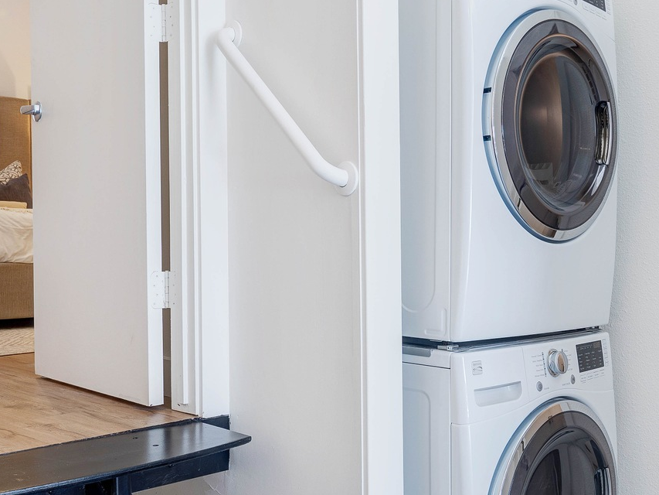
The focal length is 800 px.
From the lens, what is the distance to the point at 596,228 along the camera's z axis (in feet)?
6.50

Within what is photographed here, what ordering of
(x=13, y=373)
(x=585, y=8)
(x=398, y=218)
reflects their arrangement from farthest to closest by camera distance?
(x=13, y=373)
(x=585, y=8)
(x=398, y=218)

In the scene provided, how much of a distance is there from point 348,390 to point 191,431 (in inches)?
17.5

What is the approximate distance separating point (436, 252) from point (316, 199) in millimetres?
280

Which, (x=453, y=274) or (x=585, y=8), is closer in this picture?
(x=453, y=274)

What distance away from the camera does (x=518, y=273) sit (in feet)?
5.78

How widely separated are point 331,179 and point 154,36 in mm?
746

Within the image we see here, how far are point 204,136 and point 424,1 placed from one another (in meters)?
0.58

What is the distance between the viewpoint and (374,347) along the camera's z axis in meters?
1.54

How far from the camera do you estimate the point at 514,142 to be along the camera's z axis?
174 cm

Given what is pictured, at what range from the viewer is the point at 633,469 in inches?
82.3

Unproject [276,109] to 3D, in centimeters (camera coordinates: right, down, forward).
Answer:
(-10, -27, 159)

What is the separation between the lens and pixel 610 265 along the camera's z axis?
205 cm

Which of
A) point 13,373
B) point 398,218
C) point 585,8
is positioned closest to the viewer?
point 398,218

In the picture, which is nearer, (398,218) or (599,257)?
(398,218)

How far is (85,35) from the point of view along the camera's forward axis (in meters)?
2.27

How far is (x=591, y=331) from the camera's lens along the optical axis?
6.76 feet

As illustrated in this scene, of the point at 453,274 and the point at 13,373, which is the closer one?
the point at 453,274

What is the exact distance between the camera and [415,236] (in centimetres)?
175

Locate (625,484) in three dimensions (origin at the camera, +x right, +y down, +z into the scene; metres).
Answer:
(0.78, 0.62, 2.10)

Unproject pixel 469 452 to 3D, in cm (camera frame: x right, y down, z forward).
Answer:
(28, 42, 162)

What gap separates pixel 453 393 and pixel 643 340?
0.72m

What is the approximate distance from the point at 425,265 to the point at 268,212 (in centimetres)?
37
